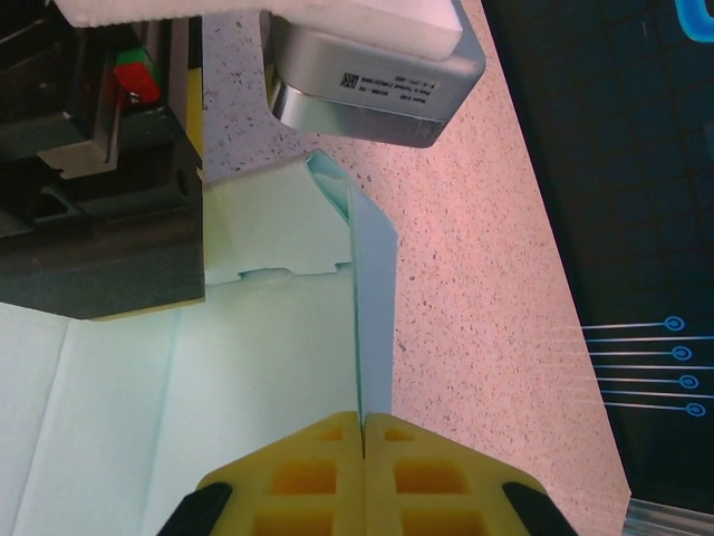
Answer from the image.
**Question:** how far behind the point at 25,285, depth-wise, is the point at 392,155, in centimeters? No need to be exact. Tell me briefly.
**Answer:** It's 19 cm farther away.

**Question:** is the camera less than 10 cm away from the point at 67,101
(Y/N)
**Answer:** Y

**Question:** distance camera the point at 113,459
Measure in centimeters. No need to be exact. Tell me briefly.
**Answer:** I'd say 16 cm.

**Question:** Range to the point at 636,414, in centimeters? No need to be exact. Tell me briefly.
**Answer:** Maybe 53 cm.

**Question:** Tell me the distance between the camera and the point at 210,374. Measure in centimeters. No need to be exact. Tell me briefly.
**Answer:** It's roughly 17 cm from the lens.

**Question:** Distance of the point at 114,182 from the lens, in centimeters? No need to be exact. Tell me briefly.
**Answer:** It's about 9 cm away.

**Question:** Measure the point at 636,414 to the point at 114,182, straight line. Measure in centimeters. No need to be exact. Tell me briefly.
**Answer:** Estimated: 62 cm.

